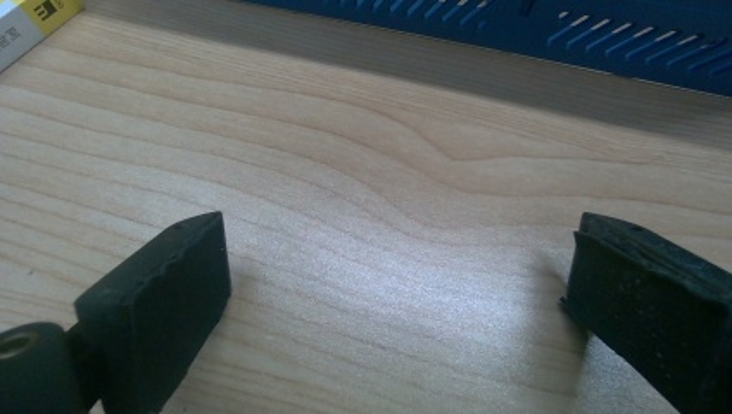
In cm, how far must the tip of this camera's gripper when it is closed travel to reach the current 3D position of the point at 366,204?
1.1

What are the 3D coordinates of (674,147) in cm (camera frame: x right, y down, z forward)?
(9.9, -1.9, 11.9)

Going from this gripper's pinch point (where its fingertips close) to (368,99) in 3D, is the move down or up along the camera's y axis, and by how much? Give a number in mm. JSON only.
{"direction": "up", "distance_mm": 43}

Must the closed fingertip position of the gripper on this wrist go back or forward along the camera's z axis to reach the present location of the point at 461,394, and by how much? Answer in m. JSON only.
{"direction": "back", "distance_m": 0.025}

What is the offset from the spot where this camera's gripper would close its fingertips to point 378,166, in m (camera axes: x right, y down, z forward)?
(-0.005, -0.019, 0.004)

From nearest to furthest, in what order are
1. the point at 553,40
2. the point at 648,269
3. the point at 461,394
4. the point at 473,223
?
the point at 648,269
the point at 461,394
the point at 473,223
the point at 553,40

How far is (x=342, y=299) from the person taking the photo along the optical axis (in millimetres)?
98

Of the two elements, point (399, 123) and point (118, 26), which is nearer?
point (399, 123)

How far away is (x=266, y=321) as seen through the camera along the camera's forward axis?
0.095 metres

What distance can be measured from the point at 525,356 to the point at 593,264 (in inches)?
1.22

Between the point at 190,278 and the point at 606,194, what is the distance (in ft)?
0.375

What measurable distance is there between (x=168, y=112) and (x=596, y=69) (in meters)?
0.151

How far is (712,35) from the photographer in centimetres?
11.3

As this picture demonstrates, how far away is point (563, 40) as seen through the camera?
127 millimetres

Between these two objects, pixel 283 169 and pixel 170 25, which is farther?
pixel 170 25

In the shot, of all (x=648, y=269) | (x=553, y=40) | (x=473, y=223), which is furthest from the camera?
(x=553, y=40)

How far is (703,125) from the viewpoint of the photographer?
0.123 metres

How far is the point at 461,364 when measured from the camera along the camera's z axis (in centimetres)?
9.0

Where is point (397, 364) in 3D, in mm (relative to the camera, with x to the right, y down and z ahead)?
(8, 38, 90)

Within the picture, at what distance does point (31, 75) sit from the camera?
0.135 metres

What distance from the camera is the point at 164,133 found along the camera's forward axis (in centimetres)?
12.2

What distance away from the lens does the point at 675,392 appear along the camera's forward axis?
6.1 cm

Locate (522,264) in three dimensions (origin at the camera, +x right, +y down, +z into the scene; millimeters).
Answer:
(43, 16, 102)

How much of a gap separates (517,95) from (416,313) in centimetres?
8.4

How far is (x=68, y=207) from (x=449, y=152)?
0.116 meters

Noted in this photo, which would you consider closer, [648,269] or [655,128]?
[648,269]

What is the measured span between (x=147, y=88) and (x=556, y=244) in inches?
5.64
